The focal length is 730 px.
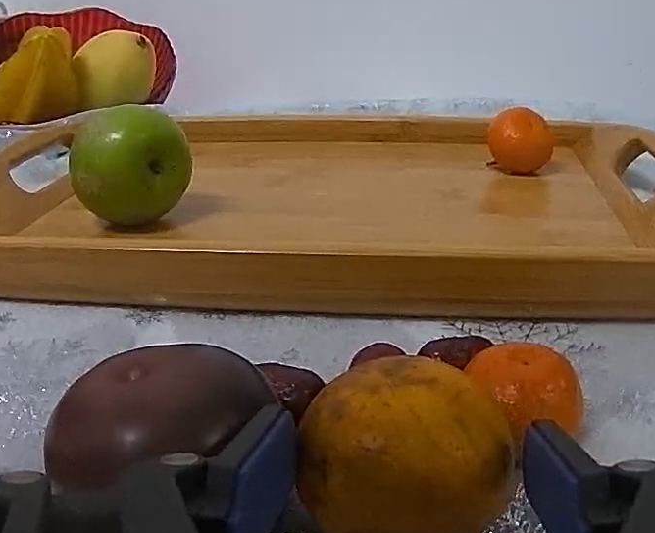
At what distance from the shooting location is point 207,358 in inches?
7.28

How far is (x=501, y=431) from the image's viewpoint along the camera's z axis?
14.1cm

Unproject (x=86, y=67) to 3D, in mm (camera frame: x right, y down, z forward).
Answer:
(-201, -161, 566)

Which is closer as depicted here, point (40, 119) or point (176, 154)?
point (176, 154)

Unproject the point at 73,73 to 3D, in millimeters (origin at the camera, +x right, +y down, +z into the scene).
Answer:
(-207, -152, 549)

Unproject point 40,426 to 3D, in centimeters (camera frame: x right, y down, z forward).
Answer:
(-9.2, 5.1, 21.8)

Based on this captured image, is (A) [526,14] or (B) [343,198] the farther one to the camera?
(A) [526,14]

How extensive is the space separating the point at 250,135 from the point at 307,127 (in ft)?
0.14

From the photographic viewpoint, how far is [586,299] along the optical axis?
254mm

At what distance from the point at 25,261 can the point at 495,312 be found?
18.7cm

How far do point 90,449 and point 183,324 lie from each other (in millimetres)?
118

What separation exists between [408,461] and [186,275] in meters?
0.16

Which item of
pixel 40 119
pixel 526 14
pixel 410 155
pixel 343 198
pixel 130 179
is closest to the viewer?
pixel 130 179

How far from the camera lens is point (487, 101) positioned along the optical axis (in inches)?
30.13

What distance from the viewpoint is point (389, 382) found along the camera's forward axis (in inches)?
5.49

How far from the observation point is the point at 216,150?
488 mm

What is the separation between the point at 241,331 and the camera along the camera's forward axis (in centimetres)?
26.9

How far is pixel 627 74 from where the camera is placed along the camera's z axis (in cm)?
73.3

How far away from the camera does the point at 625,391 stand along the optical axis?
0.22 meters

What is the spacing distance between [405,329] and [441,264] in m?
0.03

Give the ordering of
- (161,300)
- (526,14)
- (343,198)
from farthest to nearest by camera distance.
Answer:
(526,14)
(343,198)
(161,300)

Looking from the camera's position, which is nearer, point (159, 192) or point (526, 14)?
point (159, 192)

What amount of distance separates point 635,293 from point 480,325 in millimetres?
59
